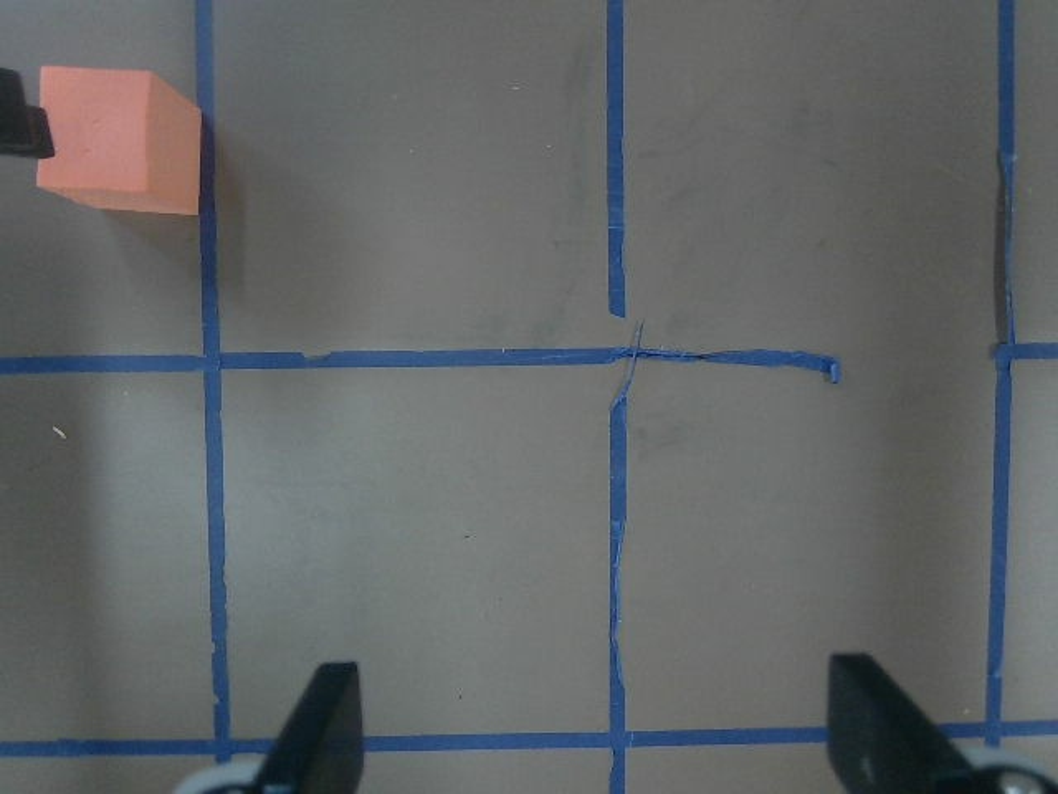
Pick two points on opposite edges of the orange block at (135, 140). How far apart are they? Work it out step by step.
Physical size ~ 7.5 cm
Edge pixels: (54, 137), (199, 144)
Size in pixels = sqrt((199 - 54)**2 + (144 - 137)**2) = 145 px
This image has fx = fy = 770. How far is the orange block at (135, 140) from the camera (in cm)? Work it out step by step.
Distance = focal length * physical size / size in pixels = 770 * 7.5 / 145 = 39.8 cm
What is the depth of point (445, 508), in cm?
46.9
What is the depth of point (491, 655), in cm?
47.5
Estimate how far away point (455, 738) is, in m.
0.477
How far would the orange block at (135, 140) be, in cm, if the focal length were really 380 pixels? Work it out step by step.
Distance = focal length * physical size / size in pixels = 380 * 7.5 / 145 = 19.7 cm
